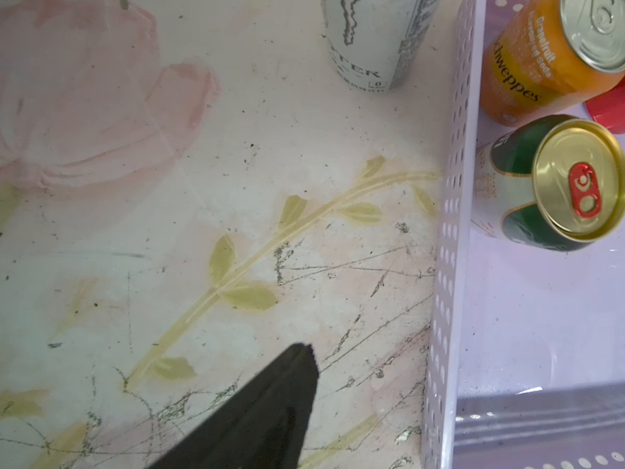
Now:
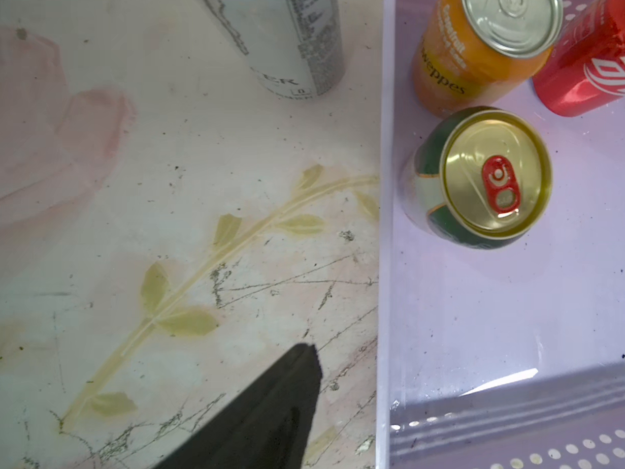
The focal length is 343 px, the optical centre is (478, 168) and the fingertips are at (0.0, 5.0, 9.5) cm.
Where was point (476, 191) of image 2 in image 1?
[563, 193]
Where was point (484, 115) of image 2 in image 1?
[572, 123]
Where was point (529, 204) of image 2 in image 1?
[606, 212]
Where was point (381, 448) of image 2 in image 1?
[447, 434]
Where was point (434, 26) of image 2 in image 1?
[523, 35]
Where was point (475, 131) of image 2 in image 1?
[563, 137]
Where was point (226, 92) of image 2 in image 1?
[302, 77]
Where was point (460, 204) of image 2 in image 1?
[547, 204]
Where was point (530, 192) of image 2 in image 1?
[608, 200]
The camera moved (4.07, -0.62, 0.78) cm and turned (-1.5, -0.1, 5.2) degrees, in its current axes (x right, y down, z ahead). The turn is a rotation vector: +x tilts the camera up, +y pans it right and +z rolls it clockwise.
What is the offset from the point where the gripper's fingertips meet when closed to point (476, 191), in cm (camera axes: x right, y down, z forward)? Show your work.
Match in image 1: (563, 193)
Lens distortion: small
Corrected for the turn = (563, 193) rotated by (1.5, 0.1, -5.2) degrees = (565, 176)
Parallax in x = 565 - 476 = 89 px
Pixels from centre = 565 - 478 = 87 px
Depth = (focal length · move right - pixels from centre · move ahead) / parallax = (343 · 4.07 - 87 · 0.78) / 89 = (1396.01 - 67.86) / 89 = 1328.15 / 89 = 14.9 cm
Right of the camera = (x - centre x) · depth / focal length = (476 - 478) · 14.9 / 343 = -0.1 cm
Down from the camera = (y - centre y) · depth / focal length = (191 - 168) · 14.9 / 343 = 1.0 cm
From the fingertips = (right, down, depth) - fingertips = (-0.1, 1.0, 14.9) - (0.0, 5.0, 9.5) = (-0.1, -4.0, 5.4) cm
Between the fingers? no
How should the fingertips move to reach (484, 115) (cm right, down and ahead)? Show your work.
Match in image 1: (572, 123)
Lens distortion: small
Corrected for the turn = (572, 123) rotated by (1.5, 0.1, -5.2) degrees = (568, 105)
Parallax in x = 568 - 484 = 84 px
Pixels from centre = 568 - 478 = 90 px
Depth = (focal length · move right - pixels from centre · move ahead) / parallax = (343 · 4.07 - 90 · 0.78) / 84 = (1396.01 - 70.2) / 84 = 1325.81 / 84 = 15.8 cm
Right of the camera = (x - centre x) · depth / focal length = (484 - 478) · 15.8 / 343 = 0.3 cm
Down from the camera = (y - centre y) · depth / focal length = (115 - 168) · 15.8 / 343 = -2.4 cm
From the fingertips = (right, down, depth) - fingertips = (0.3, -2.4, 15.8) - (0.0, 5.0, 9.5) = (0.3, -7.4, 6.3) cm
Between the fingers? no
